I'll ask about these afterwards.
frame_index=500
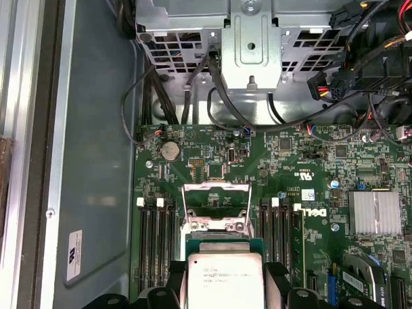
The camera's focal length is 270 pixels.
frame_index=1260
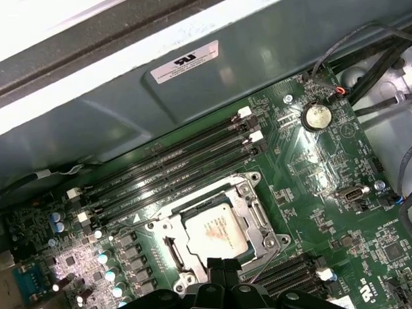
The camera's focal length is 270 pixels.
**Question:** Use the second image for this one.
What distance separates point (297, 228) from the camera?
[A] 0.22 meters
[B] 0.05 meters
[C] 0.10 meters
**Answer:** [A]

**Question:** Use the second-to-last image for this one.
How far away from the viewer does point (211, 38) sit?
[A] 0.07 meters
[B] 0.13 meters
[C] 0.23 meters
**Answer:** [C]

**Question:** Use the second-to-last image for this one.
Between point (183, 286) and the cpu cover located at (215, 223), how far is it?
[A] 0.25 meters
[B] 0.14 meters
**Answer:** [B]

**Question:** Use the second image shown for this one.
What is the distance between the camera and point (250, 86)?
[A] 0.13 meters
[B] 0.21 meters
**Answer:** [B]

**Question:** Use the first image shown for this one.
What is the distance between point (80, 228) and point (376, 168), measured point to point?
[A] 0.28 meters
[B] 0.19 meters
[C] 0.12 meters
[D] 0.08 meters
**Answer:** [A]

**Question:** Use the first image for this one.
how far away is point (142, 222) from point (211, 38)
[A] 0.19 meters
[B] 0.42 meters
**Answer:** [A]

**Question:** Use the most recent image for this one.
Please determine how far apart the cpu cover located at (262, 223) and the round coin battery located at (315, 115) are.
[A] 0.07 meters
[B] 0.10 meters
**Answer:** [B]

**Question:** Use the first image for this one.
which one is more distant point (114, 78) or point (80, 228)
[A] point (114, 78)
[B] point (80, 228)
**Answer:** [A]

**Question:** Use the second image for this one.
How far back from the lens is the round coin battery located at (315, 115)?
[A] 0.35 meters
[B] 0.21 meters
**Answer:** [B]

